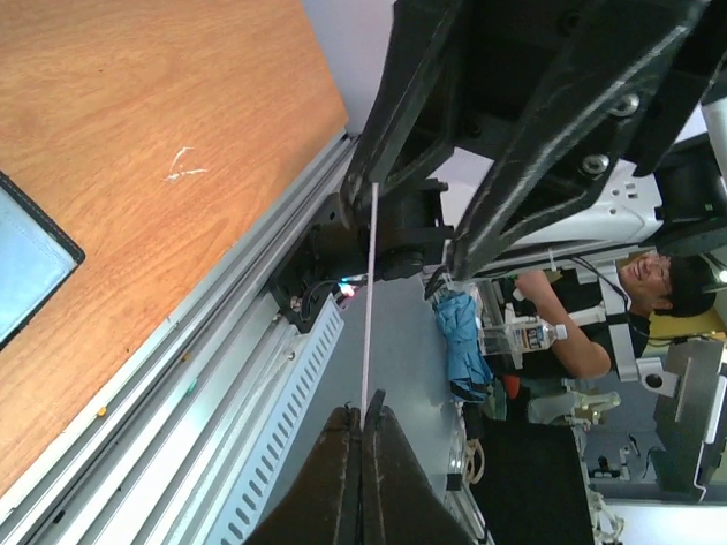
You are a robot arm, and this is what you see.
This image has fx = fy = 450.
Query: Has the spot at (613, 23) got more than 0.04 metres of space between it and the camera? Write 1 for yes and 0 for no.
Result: 1
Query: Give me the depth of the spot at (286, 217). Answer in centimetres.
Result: Close to 47.0 centimetres.
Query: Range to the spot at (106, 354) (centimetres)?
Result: It's 26.6 centimetres away.
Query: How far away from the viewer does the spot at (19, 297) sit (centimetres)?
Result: About 21.7 centimetres from the camera.
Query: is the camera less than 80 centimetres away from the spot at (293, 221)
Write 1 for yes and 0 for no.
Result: 1
